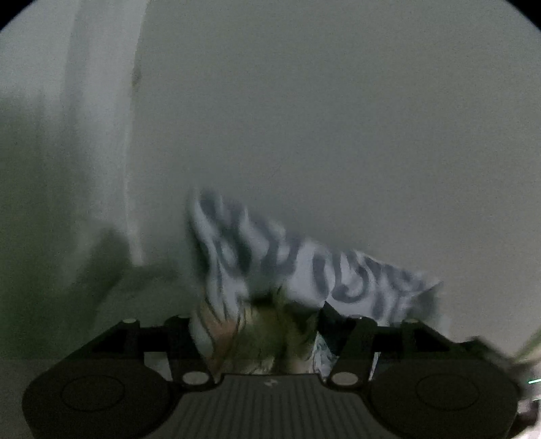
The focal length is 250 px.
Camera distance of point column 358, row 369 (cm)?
It's about 6.2 cm away.
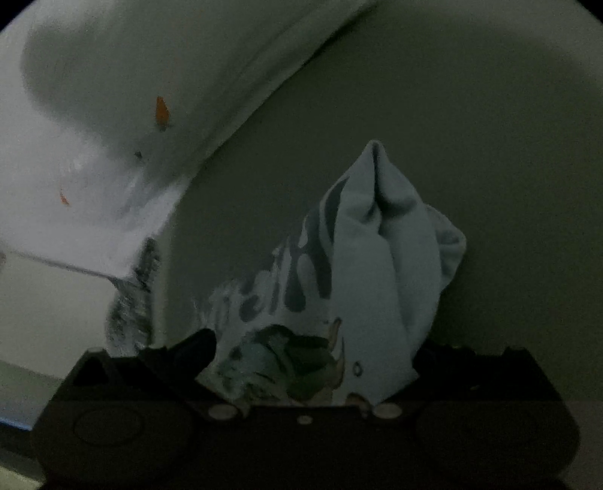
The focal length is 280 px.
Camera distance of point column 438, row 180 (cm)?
It's about 15.4 cm away.
